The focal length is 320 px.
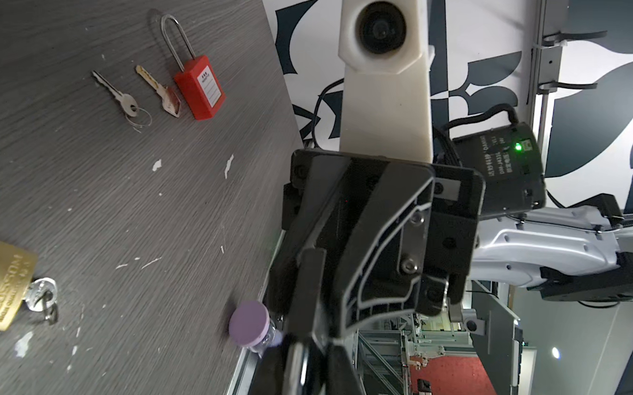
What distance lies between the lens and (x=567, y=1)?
0.493m

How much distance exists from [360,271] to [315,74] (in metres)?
0.593

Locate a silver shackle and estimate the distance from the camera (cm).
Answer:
(297, 381), 7.5 cm

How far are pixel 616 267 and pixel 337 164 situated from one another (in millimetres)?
350

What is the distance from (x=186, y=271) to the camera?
0.908 feet

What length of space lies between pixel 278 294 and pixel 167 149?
0.216m

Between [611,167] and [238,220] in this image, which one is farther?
[611,167]

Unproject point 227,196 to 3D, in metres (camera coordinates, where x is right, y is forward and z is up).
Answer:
(-0.101, 0.355, 0.002)

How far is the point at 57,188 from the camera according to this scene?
17.6cm

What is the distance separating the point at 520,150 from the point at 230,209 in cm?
27.6

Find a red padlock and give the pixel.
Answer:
[201, 86]

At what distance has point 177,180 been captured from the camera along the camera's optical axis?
0.907 feet

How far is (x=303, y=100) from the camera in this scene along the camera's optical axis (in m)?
0.672

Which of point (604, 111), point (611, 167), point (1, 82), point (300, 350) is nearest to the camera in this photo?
point (300, 350)

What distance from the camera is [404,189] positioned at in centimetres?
13.4

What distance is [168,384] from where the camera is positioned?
0.247 m

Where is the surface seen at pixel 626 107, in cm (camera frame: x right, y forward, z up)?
(55.0, 58.8, 15.1)

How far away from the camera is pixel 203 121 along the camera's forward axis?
1.057 feet

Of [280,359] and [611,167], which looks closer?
[280,359]
